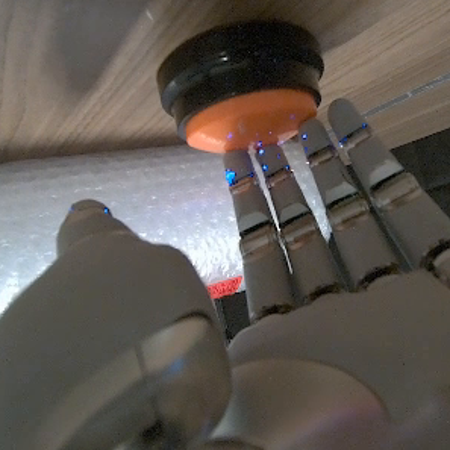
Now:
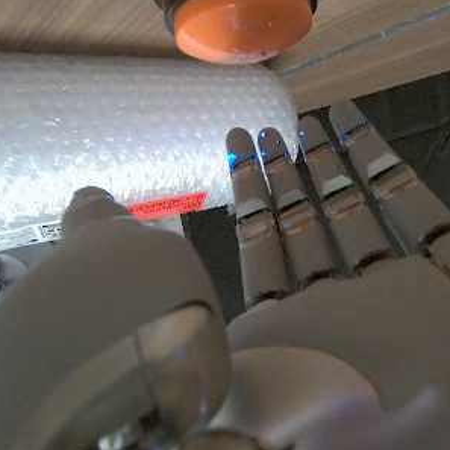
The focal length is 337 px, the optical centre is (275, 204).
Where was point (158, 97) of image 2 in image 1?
[189, 185]
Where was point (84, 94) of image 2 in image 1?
[116, 191]
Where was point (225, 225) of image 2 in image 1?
hidden
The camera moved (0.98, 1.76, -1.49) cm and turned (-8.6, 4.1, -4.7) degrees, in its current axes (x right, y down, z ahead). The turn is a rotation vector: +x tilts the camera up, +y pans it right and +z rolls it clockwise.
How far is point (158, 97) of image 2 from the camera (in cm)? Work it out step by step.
In image 1: (189, 185)
Lens distortion: small, but non-square pixels can throw off triangulation
Depth ≈ 24.7 cm
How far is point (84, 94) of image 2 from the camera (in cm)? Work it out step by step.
In image 1: (116, 191)
Lens distortion: small, but non-square pixels can throw off triangulation
Depth ≈ 21.9 cm
